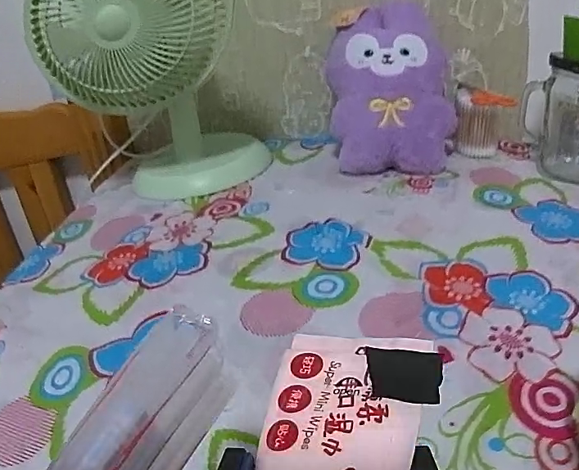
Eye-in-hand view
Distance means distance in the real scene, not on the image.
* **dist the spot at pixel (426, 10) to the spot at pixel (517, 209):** 295 millimeters
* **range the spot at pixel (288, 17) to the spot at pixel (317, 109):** 134 millimeters
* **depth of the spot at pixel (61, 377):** 323 millimeters
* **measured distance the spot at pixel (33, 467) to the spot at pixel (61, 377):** 78 millimeters
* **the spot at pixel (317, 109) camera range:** 679 millimeters
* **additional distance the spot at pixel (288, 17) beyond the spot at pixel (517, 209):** 164 millimeters
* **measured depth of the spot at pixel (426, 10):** 583 millimeters
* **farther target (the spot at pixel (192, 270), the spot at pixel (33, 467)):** the spot at pixel (192, 270)
